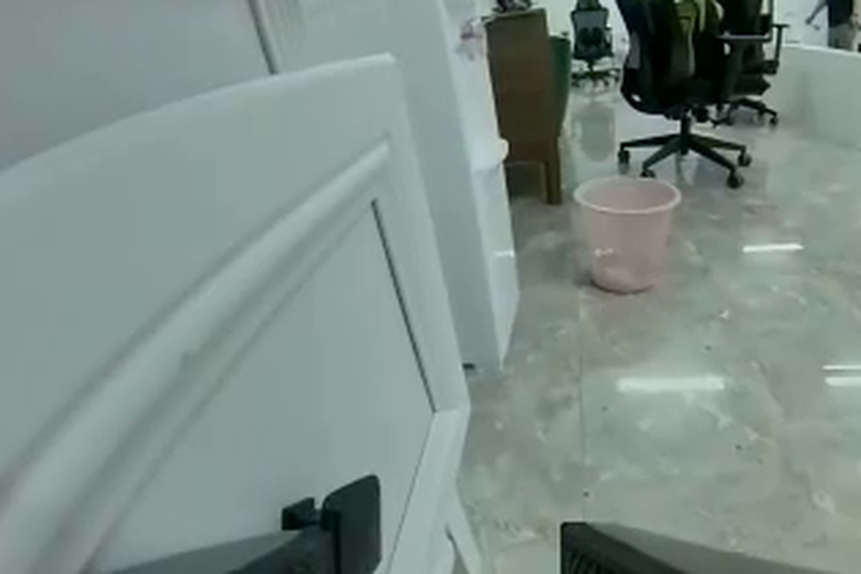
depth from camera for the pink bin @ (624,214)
~928 mm
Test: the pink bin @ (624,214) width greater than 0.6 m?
Nope
